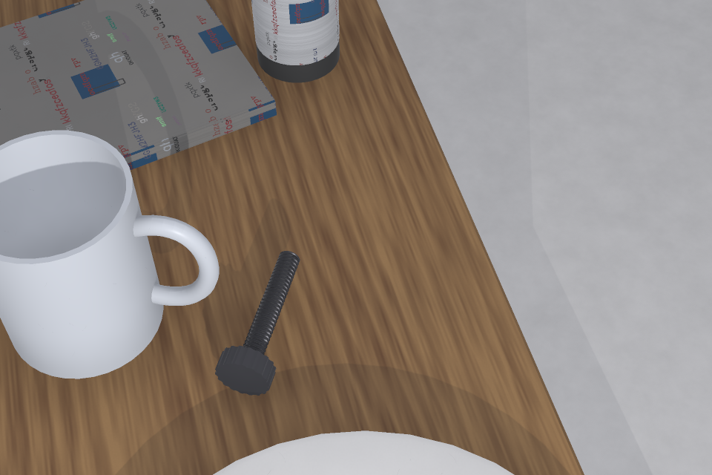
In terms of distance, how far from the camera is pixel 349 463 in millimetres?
503

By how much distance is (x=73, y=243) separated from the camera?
590mm

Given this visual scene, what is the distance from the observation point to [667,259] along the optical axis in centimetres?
173.3

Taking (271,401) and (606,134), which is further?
(606,134)

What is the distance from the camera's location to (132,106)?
0.657 meters

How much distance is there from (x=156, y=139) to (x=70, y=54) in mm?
99

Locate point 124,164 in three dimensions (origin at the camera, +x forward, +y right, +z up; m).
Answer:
(0.512, -0.111, 0.035)

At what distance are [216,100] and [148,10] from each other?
0.100 metres

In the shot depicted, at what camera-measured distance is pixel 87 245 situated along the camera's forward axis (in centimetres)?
48.2

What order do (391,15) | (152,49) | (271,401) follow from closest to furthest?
(271,401)
(152,49)
(391,15)

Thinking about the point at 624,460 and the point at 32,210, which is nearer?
the point at 32,210

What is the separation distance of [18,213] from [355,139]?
0.208 meters

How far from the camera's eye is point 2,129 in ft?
2.119

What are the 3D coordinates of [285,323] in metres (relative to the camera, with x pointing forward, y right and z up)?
(0.573, -0.038, -0.046)

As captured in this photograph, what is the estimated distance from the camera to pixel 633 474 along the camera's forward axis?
1.500 meters

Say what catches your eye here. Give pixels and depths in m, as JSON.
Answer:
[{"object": "bolt", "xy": [250, 358], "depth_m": 0.527}]

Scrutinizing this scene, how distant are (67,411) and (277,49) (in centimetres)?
26.0

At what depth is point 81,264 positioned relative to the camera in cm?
48.6
